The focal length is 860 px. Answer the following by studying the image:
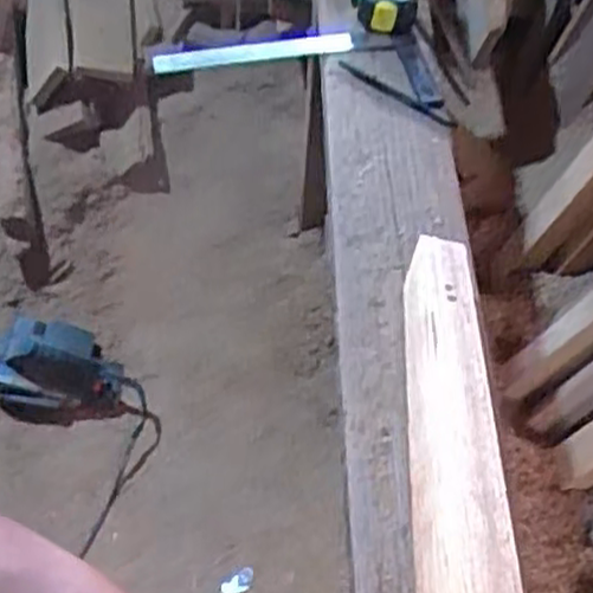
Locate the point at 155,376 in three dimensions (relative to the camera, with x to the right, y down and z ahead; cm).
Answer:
(-26.1, 14.9, 157.8)

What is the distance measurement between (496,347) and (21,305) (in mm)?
836

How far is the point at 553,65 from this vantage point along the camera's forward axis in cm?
134.2

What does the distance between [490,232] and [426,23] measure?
44.8 centimetres

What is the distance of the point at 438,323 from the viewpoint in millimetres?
632

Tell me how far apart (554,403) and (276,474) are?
0.528m

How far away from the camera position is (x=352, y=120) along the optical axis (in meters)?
0.883

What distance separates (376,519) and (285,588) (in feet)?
2.527

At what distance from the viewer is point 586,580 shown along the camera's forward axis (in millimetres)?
1048

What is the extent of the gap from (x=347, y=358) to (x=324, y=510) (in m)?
0.717

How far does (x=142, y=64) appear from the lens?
1478 millimetres

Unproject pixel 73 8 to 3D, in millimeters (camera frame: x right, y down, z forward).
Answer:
(-380, -490, 1487)

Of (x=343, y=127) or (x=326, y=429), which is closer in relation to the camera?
(x=343, y=127)

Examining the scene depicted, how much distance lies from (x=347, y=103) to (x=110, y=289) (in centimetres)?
82.9

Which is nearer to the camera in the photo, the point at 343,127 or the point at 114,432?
the point at 343,127

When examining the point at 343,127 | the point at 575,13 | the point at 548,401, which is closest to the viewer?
the point at 343,127

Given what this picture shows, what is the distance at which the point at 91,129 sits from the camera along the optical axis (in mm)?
1554

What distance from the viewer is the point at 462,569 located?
0.430 meters

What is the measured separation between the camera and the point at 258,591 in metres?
1.360

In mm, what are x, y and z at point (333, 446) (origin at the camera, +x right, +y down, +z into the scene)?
(61, 251, 1420)

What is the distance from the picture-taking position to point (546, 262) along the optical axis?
48.14 inches

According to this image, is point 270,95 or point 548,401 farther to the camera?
point 270,95

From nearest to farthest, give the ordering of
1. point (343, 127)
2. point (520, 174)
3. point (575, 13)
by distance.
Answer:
1. point (343, 127)
2. point (575, 13)
3. point (520, 174)
